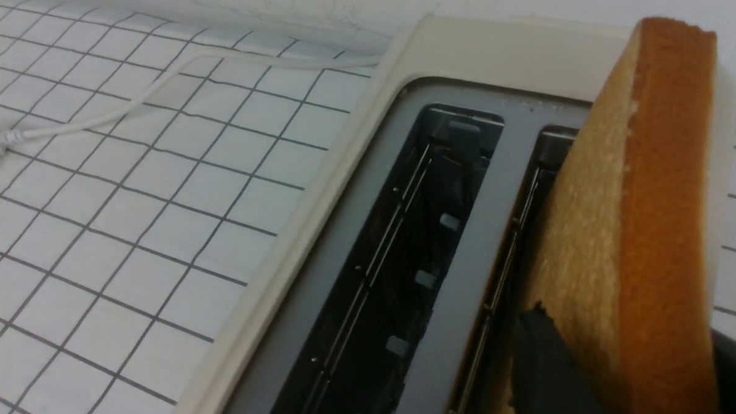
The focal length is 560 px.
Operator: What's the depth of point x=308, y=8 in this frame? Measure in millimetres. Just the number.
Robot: 487
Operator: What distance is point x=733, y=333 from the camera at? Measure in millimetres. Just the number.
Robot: 303
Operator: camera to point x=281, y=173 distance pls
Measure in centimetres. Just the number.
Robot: 43.9
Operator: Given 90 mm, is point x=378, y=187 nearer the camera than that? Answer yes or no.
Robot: No.
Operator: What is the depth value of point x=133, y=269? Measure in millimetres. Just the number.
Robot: 407
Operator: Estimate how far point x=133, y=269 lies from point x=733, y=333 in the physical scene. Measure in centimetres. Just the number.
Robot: 38.5
